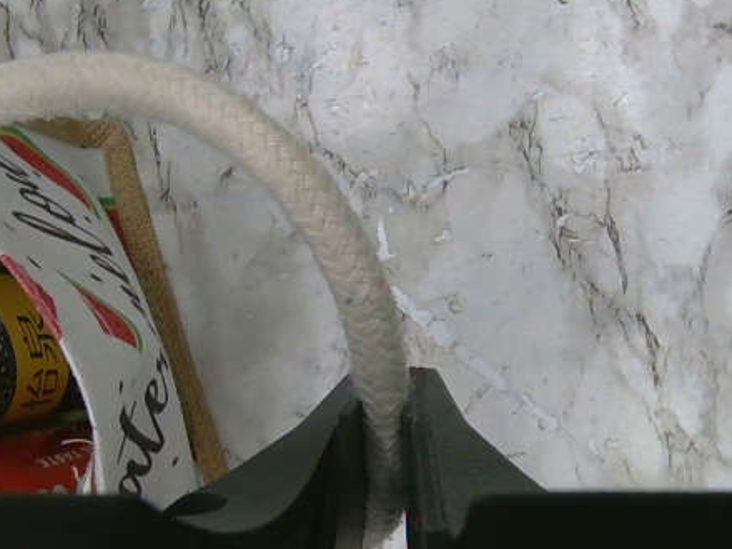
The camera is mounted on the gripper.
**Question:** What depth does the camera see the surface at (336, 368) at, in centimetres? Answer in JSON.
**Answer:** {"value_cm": 27.9}

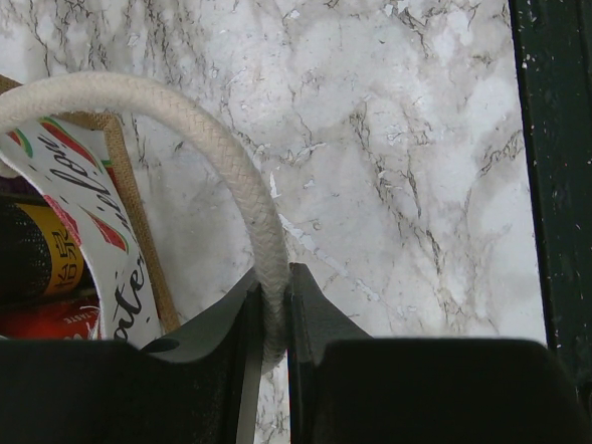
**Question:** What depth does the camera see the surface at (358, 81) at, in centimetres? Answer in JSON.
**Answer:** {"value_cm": 28.0}

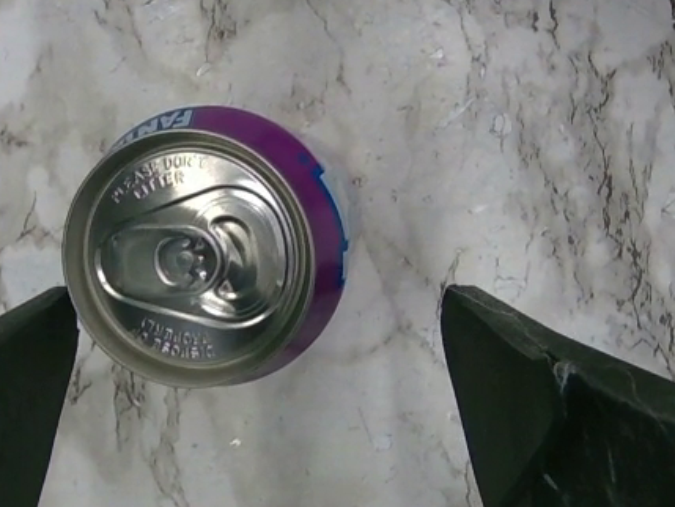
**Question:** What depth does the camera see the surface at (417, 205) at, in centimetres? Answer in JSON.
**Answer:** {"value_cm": 23.6}

